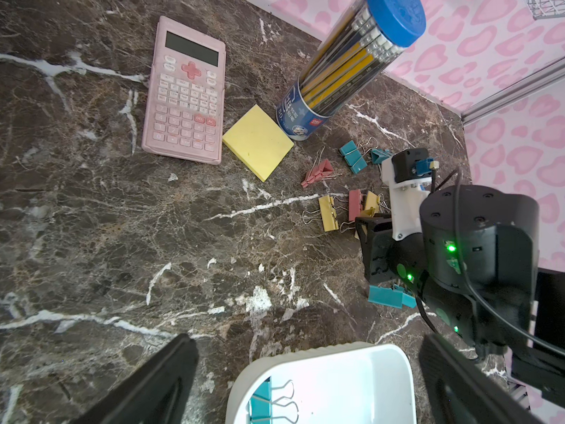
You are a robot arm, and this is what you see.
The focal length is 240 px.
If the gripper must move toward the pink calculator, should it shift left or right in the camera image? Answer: Left.
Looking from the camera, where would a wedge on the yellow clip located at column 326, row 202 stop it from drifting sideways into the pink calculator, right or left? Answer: Left.
